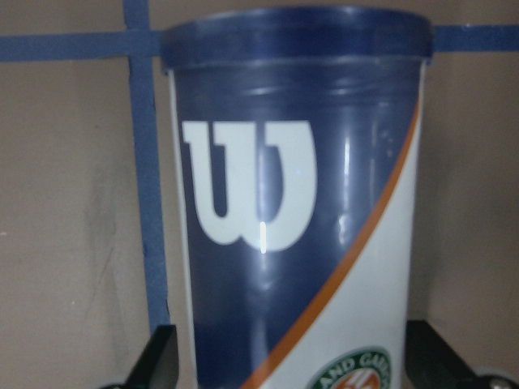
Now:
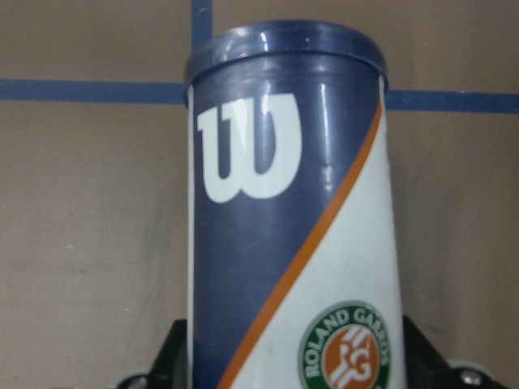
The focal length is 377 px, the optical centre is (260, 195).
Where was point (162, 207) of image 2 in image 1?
[101, 184]
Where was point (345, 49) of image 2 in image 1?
moved
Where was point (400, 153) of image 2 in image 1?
hidden
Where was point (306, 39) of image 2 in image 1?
moved
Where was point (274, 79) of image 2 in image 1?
moved
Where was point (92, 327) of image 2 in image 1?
[38, 322]
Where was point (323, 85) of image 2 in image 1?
moved
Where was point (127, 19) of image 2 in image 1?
out of view
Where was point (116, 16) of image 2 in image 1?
out of view
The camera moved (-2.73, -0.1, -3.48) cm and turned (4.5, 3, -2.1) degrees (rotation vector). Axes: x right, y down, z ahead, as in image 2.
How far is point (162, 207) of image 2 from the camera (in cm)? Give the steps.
In image 1: (101, 184)
Lens distortion: small
Without the rotation = (101, 184) rotated by (-4.5, -3, 2.1) degrees = (77, 207)
Parallax in x = 77 - 162 = -85 px
Pixels from centre = 77 - 260 = -183 px
Depth = (focal length × move right - pixels from centre × move ahead) / parallax = (377 × (-2.73) - (-183) × (-3.48)) / (-85) = (-1029.21 - 636.84) / (-85) = -1666.05 / (-85) = 19.6 cm
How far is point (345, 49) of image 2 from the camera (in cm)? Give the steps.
In image 1: it moved, so can't triangulate
Estimated depth ≈ 11.3 cm
